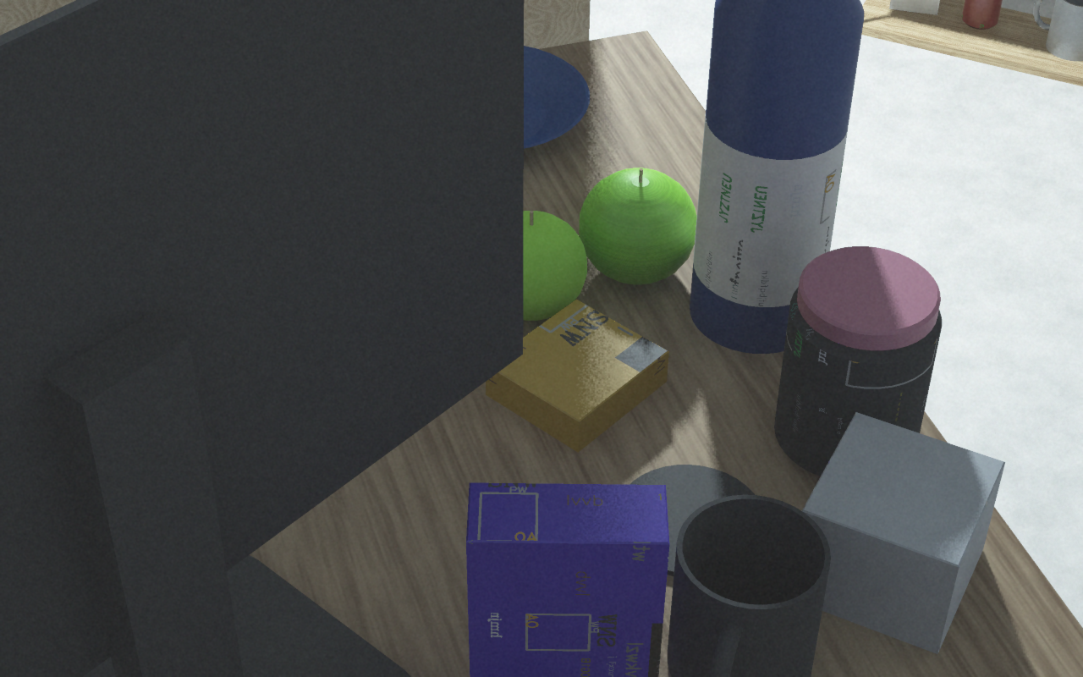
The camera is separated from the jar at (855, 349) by 100.0 cm.
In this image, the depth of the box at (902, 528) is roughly 94.2 cm.
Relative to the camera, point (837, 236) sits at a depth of 268.9 cm.
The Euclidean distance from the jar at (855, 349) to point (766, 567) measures 13.5 cm.
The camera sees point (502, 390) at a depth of 110.9 cm.
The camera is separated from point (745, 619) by 88.3 cm.
